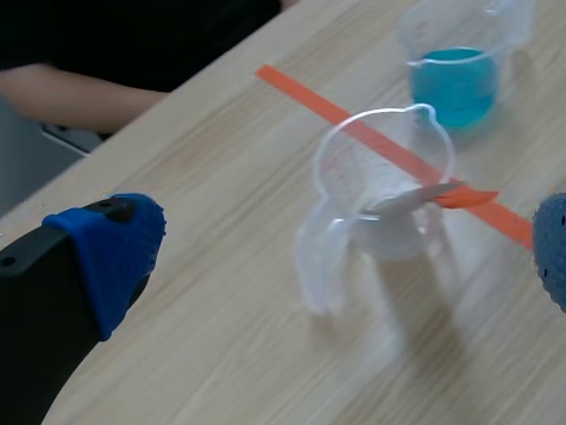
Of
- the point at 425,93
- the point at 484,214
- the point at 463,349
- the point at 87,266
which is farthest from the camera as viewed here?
the point at 425,93

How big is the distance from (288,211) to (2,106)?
0.611 m

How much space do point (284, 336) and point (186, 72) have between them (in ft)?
1.676

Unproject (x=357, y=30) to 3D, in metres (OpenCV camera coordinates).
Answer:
(0.087, -0.212, 0.533)

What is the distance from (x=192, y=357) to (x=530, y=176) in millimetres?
306

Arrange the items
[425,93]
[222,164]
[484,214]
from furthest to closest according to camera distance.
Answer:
[222,164]
[425,93]
[484,214]

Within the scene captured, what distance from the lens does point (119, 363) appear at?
38.1 cm

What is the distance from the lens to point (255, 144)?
18.69 inches

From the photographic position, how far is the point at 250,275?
0.392m

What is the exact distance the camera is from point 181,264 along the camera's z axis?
41.8 centimetres

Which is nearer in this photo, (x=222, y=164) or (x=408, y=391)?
(x=408, y=391)

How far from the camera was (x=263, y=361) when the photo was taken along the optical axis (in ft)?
1.144

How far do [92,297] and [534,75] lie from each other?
0.456 m

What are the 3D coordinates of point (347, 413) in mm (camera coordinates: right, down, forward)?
(43, 134, 313)

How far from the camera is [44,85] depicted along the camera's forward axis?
2.125ft

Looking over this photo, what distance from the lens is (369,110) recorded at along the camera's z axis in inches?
18.10

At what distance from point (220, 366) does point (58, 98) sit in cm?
48.4

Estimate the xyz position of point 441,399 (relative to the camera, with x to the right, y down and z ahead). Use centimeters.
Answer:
(10.3, 12.1, 30.1)

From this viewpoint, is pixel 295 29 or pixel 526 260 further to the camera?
pixel 295 29

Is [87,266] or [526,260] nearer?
[87,266]

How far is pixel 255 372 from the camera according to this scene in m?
0.346

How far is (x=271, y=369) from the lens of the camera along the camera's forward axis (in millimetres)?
344
